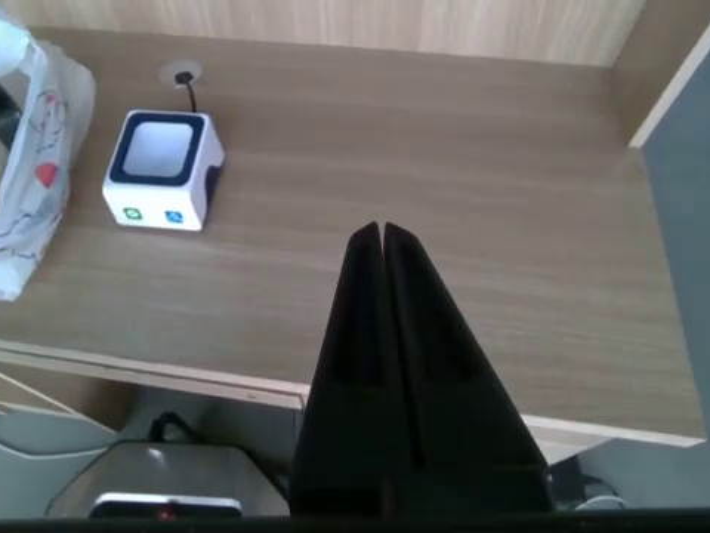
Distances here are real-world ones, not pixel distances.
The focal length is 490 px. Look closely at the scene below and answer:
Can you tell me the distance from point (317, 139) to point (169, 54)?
0.853 ft

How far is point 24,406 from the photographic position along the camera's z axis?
40.61 inches

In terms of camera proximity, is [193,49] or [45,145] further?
[193,49]

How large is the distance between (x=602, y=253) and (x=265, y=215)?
0.347 metres

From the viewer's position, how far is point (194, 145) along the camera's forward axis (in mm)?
481

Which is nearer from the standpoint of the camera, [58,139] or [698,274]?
[58,139]

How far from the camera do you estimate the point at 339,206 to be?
51.4cm

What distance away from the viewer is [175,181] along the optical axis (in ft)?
1.511

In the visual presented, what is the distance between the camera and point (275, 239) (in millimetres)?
490

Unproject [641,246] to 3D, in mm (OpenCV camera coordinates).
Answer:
(292, -21, 503)

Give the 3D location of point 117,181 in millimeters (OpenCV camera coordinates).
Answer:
(-232, -83, 460)

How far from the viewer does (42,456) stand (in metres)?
0.998

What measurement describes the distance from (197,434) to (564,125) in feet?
2.970

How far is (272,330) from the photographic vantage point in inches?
17.28

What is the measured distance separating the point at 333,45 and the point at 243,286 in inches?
14.70

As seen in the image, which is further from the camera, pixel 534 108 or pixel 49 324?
pixel 534 108

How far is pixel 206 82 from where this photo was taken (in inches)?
24.13
